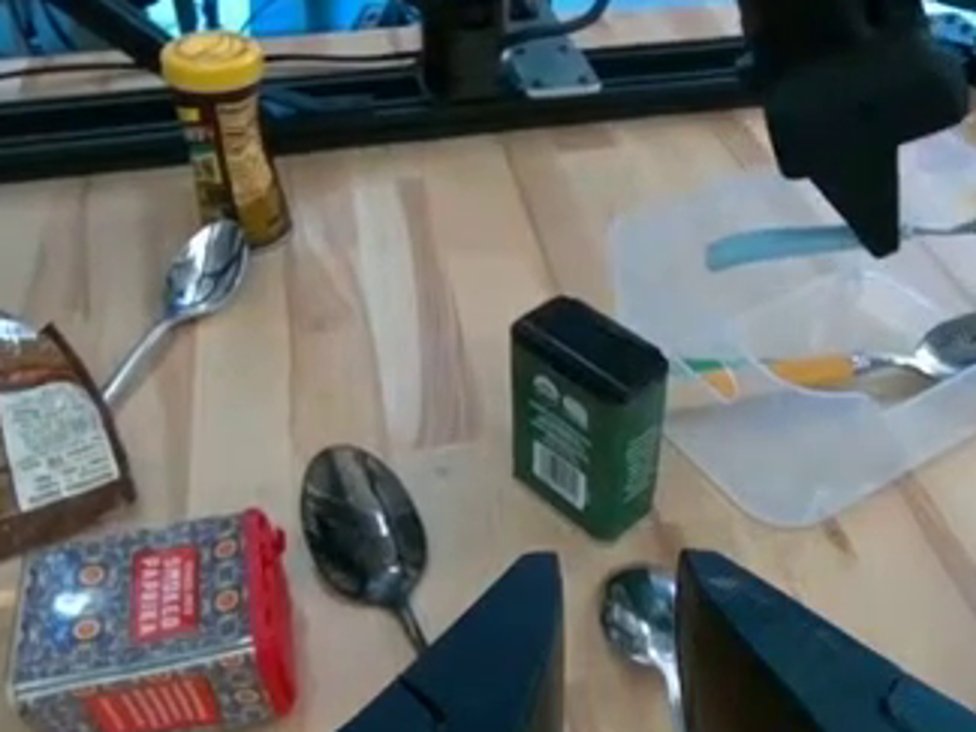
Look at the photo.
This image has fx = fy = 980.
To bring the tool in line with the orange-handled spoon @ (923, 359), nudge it right.
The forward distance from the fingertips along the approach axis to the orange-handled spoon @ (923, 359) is 0.34 meters.
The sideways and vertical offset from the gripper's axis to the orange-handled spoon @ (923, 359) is 0.16 meters to the right and 0.07 meters down.
